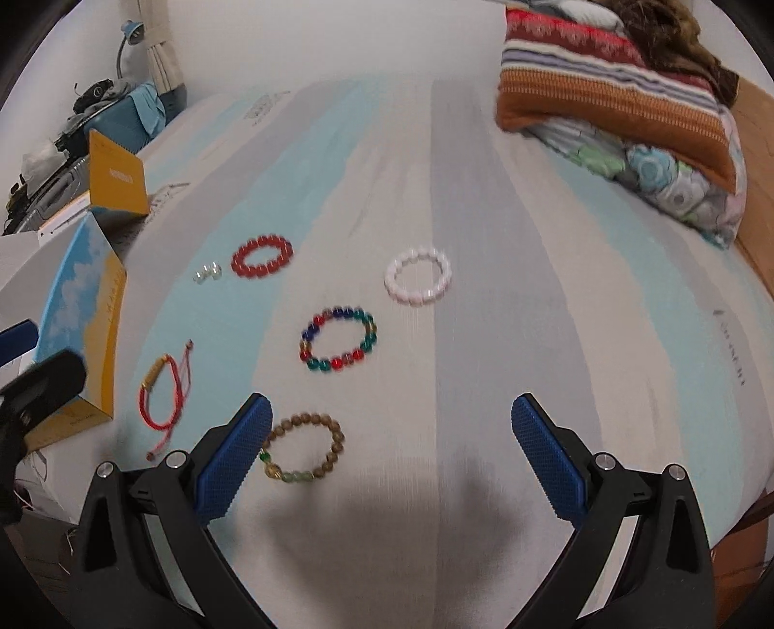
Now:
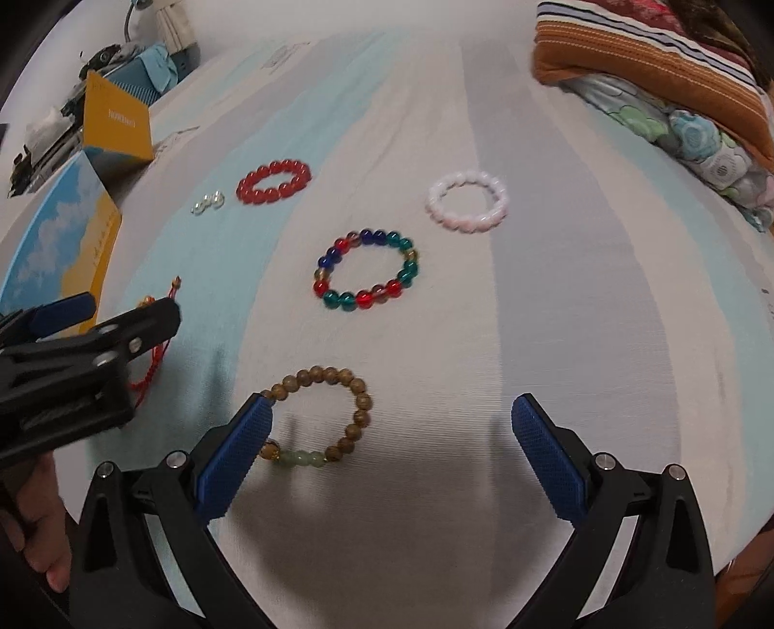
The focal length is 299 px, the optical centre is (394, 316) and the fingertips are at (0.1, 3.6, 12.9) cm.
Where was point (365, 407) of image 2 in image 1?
[339, 441]
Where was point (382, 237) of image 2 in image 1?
[350, 313]
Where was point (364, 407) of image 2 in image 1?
[339, 440]
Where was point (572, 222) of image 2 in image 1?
[509, 285]
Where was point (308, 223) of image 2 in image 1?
[292, 299]
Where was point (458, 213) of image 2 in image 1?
[409, 289]
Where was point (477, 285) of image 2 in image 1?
[421, 349]
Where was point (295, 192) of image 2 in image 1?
[281, 268]
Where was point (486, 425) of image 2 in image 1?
[427, 456]
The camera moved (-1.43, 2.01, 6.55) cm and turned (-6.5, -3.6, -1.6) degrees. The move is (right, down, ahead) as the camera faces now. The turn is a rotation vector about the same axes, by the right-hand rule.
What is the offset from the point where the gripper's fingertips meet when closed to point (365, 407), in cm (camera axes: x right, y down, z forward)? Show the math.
Same point in image 1: (339, 441)
Lens distortion: small
Without the rotation = (339, 441) rotated by (6.5, 3.6, 1.6) degrees = (357, 401)
Parallax in x = 357 − 365 = -8 px, too small to triangulate
Depth by eye ≈ 14.3 cm
Right of the camera ≈ -1.5 cm
Down from the camera ≈ 4.6 cm
From the fingertips = (right, down, depth) − fingertips = (-1.5, 4.6, 14.3) − (0.1, 3.6, 12.9) = (-1.6, 1.0, 1.4) cm
Between the fingers? maybe
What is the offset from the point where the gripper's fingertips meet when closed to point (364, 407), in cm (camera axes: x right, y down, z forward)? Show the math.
Same point in image 1: (339, 440)
Lens distortion: small
Without the rotation = (339, 440) rotated by (6.5, 3.6, 1.6) degrees = (357, 400)
Parallax in x = 357 − 364 = -7 px, too small to triangulate
Depth by eye ≈ 14.3 cm
Right of the camera ≈ -1.5 cm
Down from the camera ≈ 4.5 cm
From the fingertips = (right, down, depth) − fingertips = (-1.5, 4.5, 14.3) − (0.1, 3.6, 12.9) = (-1.6, 0.9, 1.4) cm
Between the fingers? maybe
